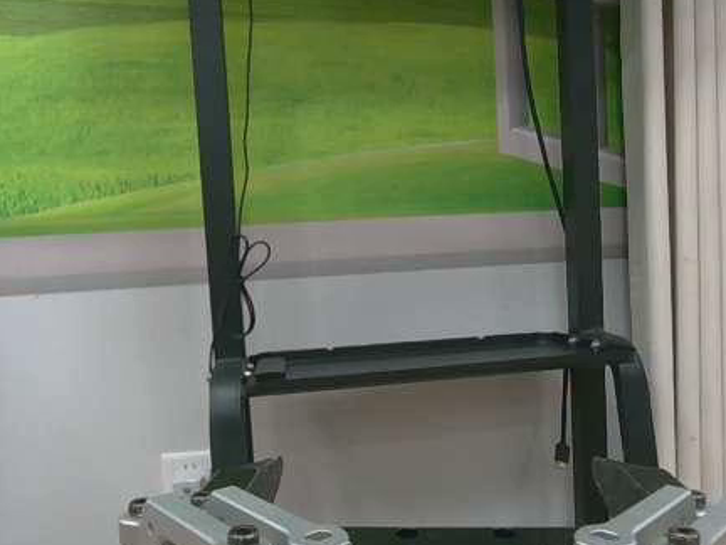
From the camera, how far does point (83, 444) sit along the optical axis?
3.301ft

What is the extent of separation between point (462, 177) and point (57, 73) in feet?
2.009

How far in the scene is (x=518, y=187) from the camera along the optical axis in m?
1.058

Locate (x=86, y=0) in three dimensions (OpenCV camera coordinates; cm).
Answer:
(-39.2, -38.6, 99.9)

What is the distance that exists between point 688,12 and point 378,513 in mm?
889

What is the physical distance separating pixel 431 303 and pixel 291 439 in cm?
30.7

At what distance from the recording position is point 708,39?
945 millimetres

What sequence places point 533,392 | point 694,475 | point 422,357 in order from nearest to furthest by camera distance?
point 422,357 → point 694,475 → point 533,392

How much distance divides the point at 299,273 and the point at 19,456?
49.9 cm

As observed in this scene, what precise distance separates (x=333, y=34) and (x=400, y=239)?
325mm

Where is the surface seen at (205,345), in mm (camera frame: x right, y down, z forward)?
(-237, 114, 1021)

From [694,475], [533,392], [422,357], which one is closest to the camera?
[422,357]

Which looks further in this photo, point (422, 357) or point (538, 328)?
point (538, 328)

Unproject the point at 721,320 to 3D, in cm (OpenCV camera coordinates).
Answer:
(53.8, 7.2, 94.8)

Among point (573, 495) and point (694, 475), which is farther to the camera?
point (573, 495)

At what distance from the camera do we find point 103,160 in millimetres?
1003

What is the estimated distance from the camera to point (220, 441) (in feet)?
2.497

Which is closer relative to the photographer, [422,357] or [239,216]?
[422,357]

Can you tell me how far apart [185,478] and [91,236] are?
38.8cm

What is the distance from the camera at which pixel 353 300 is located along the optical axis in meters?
1.039

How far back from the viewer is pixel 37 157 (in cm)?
99.5

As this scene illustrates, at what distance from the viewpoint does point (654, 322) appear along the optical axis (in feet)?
3.128

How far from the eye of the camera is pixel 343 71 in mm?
1031
